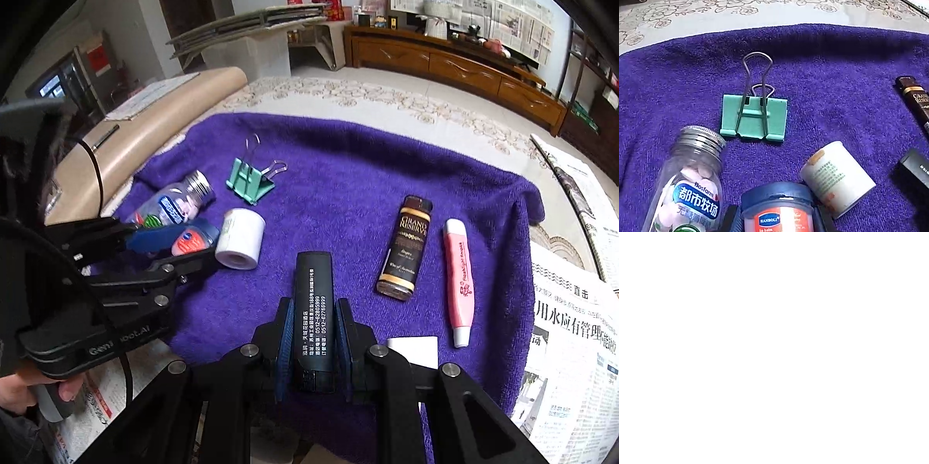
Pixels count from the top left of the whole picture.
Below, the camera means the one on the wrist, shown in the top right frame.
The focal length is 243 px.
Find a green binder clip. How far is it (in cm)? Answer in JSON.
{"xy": [755, 116], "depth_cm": 15.0}
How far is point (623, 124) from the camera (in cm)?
14.5
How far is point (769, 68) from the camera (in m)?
0.191
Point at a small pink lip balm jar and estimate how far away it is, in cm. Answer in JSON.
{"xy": [777, 225], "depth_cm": 10.6}
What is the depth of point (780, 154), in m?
0.151
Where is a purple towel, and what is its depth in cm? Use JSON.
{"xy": [820, 66], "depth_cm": 20.0}
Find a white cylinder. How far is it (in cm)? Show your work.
Position in the image: (836, 178)
Edge pixels: (815, 153), (856, 202)
Apparent size = √((856 − 815)² + (202 − 153)²) = 64 px
Physical size ≈ 3.1 cm
Distance = focal length × physical size ÷ apparent size = 243 × 3.1 ÷ 64 = 11.8 cm
